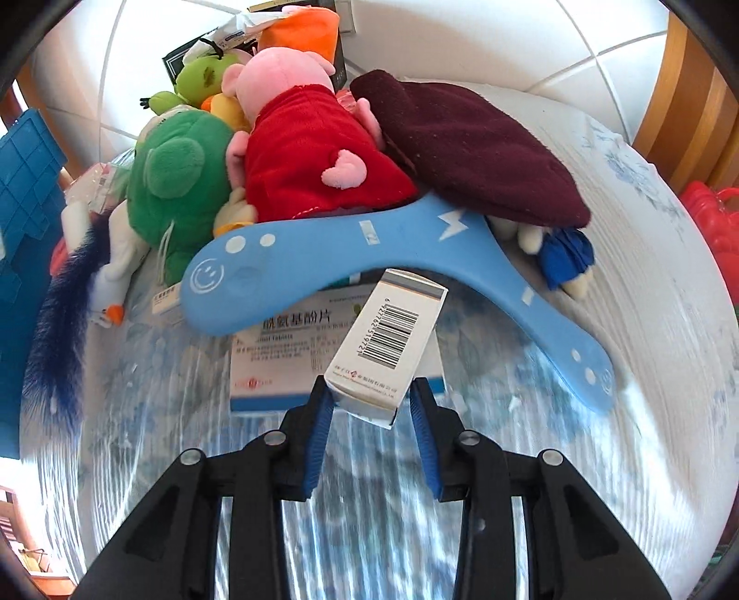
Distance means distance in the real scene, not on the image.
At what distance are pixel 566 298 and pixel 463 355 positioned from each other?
0.289ft

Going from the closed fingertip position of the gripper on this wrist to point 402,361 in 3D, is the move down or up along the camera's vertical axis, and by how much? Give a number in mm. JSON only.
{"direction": "up", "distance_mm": 18}

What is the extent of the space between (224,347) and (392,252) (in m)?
0.134

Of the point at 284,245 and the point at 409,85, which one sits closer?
the point at 284,245

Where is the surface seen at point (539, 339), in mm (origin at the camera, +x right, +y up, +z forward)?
(97, -16, 140)

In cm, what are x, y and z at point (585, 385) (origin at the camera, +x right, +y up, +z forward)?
(13.0, -4.4, 13.0)

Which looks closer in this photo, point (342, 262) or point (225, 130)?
point (342, 262)

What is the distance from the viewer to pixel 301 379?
5.90 inches

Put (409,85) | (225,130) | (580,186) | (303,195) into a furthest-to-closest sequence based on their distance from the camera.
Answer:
(580,186), (409,85), (225,130), (303,195)

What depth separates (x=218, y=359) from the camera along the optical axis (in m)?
0.178

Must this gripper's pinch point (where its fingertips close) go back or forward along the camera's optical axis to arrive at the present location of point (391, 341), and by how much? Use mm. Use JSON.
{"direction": "back", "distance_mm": 19}

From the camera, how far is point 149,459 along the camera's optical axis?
14.5 cm

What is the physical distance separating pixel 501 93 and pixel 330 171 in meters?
0.457

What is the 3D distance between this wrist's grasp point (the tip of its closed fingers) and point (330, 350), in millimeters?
38

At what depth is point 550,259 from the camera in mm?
157

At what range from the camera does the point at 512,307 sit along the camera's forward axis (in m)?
0.144

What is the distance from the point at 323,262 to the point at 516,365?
13.0 centimetres

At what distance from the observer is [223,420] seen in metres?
0.158

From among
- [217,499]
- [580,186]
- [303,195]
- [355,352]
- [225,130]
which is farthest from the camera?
[580,186]

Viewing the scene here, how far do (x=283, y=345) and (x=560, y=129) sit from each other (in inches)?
18.48

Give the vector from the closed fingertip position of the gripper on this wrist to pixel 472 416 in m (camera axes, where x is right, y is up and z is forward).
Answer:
(0.058, -0.023, 0.019)

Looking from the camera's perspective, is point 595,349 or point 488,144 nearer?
point 595,349

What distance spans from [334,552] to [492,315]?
177 mm

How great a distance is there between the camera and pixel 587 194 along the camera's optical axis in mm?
220

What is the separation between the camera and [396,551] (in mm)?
117

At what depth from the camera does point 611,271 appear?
177 mm

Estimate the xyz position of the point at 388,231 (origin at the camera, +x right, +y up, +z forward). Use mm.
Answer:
(9, 39, 135)
